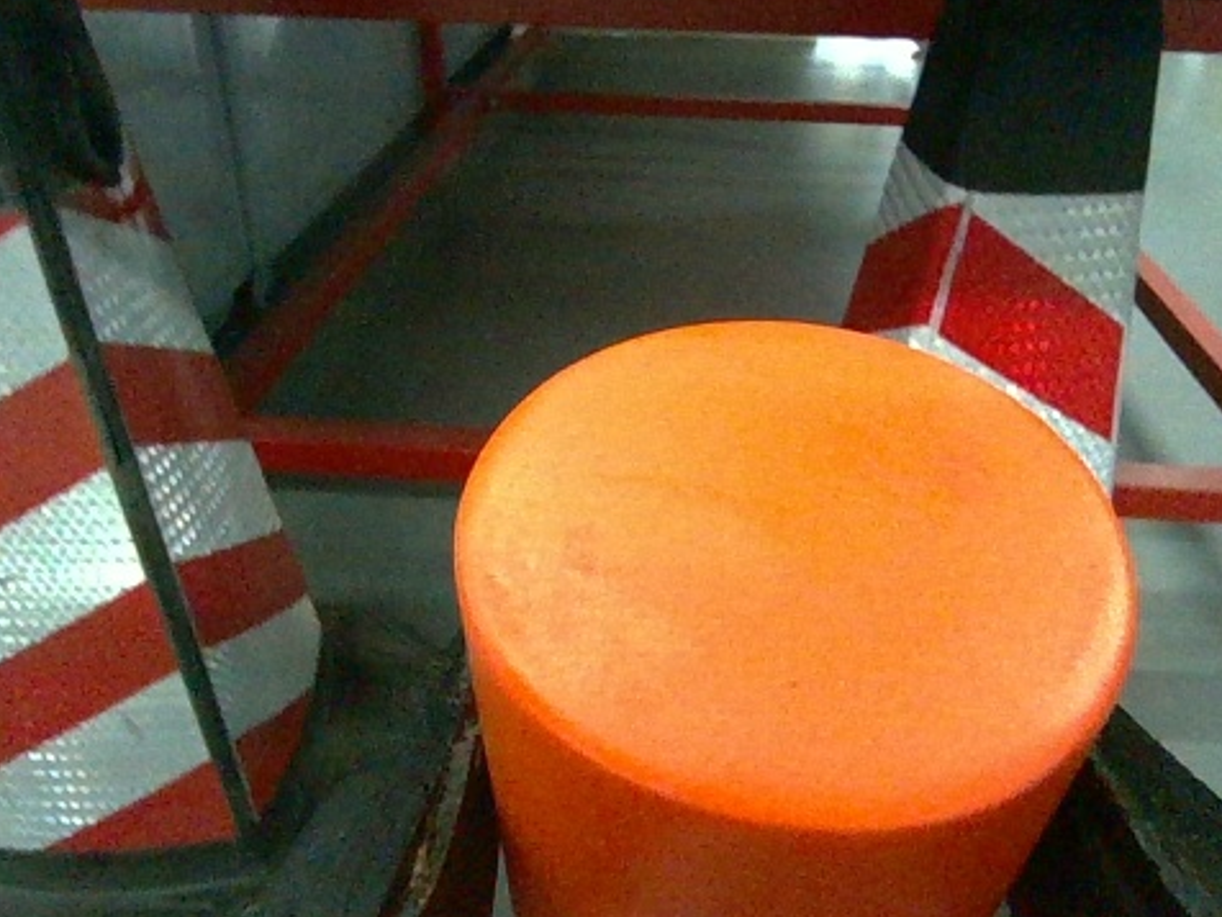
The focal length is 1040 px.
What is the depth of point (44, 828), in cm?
61.7
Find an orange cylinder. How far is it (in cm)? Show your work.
Position in the image: (799, 592)
Opposite edges: (476, 674), (1125, 674)
Span in the image = 1125 − 476 = 649 px
Actual span ≈ 4.0 cm
Distance = focal length × actual span ÷ span in the image = 1040 × 4.0 ÷ 649 = 6.4 cm
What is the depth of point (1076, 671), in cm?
6.2
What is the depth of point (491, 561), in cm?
6.4
